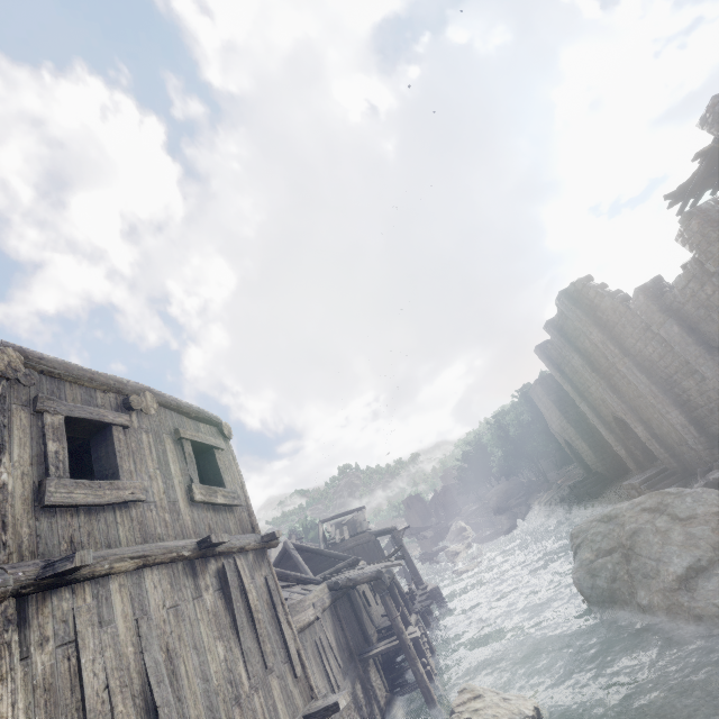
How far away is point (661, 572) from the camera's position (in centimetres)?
1171

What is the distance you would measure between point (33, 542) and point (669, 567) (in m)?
16.1

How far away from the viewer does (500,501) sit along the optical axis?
58.5 metres

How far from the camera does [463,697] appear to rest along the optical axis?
10.1 m

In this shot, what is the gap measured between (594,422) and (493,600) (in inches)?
628

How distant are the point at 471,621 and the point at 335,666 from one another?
13.3 metres

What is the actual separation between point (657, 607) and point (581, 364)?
17884 millimetres

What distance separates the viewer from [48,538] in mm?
3764

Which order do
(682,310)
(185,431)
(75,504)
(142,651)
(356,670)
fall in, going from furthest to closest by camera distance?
(682,310) > (356,670) > (185,431) > (75,504) > (142,651)

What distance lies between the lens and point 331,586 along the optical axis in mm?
15422

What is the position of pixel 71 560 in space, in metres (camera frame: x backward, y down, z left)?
(-3.46, 1.93, 2.78)

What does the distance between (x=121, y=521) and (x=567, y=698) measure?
14.4m

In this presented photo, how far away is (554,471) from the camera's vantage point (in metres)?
66.4

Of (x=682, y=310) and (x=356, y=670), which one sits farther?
(x=682, y=310)

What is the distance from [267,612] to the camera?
620 centimetres

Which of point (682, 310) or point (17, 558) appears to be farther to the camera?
point (682, 310)

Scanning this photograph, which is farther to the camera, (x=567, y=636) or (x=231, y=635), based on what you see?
(x=567, y=636)

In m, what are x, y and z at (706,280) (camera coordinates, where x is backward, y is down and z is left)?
(-14.33, -3.16, -13.81)

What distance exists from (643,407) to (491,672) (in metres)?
17.7

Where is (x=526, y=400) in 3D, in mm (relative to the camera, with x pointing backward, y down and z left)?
(-44812, 5111, -20796)

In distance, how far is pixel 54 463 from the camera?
13.8 feet

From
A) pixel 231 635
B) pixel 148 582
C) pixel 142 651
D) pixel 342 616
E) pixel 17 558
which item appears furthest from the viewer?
pixel 342 616

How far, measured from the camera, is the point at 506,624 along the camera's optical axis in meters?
19.0
